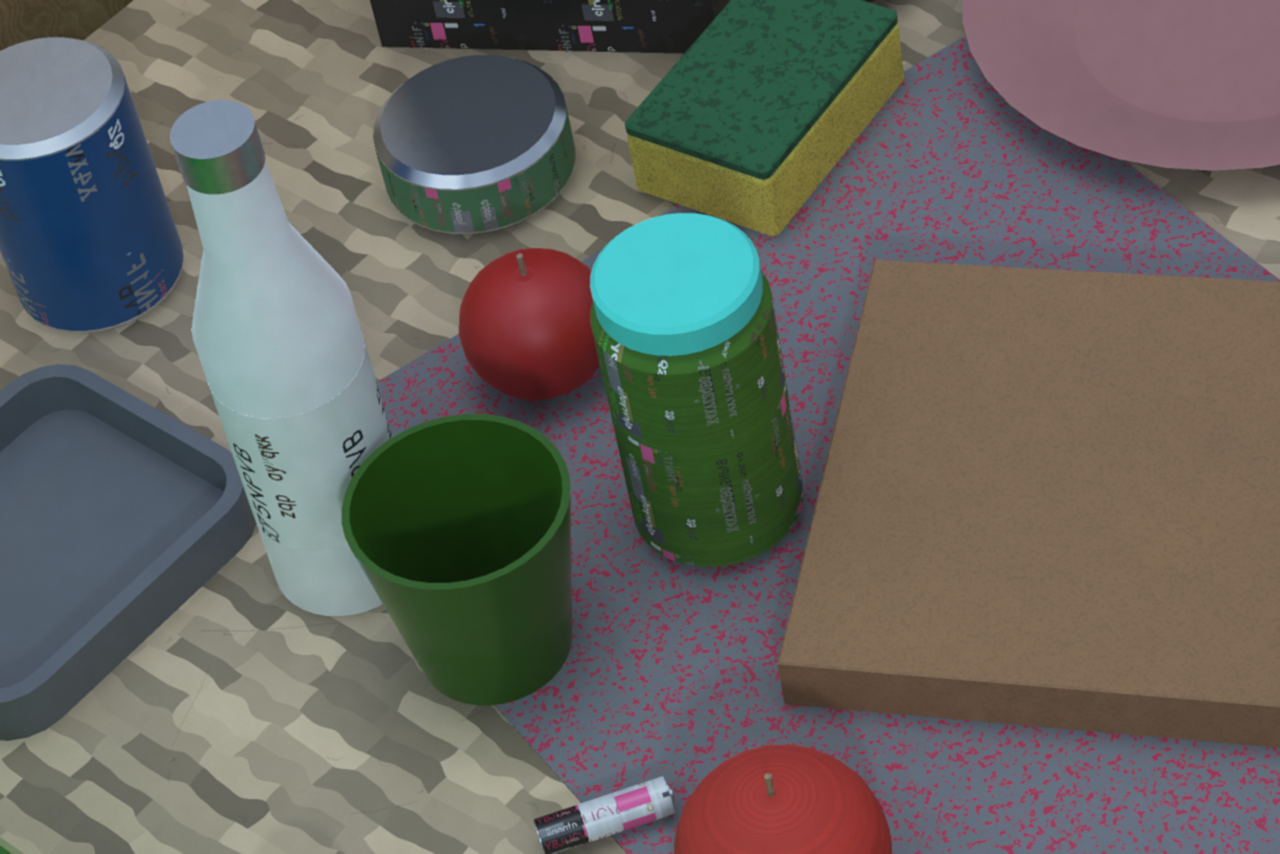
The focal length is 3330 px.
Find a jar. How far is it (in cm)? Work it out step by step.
Position in the image: (696, 389)
Edges: (609, 408), (783, 371)
Span in pixels = sqrt((783 - 609)^2 + (408 - 371)^2) = 178 px
True span ≈ 6.6 cm
Depth = focal length * true span / span in pixels = 3330 * 6.6 / 178 = 123.5 cm
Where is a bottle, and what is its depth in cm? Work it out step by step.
Position in the image: (279, 360)
Edges: (208, 382), (361, 331)
Span in pixels = sqrt((361 - 208)^2 + (382 - 331)^2) = 161 px
True span ≈ 5.9 cm
Depth = focal length * true span / span in pixels = 3330 * 5.9 / 161 = 122.0 cm
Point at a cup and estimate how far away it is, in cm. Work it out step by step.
Position in the image: (464, 530)
Edges: (454, 415), (458, 700)
Span in pixels = sqrt((458 - 454)^2 + (700 - 415)^2) = 285 px
True span ≈ 10.8 cm
Depth = focal length * true span / span in pixels = 3330 * 10.8 / 285 = 126.2 cm
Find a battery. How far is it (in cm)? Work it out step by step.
Position in the image: (605, 816)
Edges: (538, 838), (672, 793)
Span in pixels = sqrt((672 - 538)^2 + (838 - 793)^2) = 141 px
True span ≈ 5.1 cm
Depth = focal length * true span / span in pixels = 3330 * 5.1 / 141 = 120.4 cm
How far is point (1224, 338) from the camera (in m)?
1.30
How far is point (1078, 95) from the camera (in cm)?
143.1
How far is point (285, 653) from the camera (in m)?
1.29
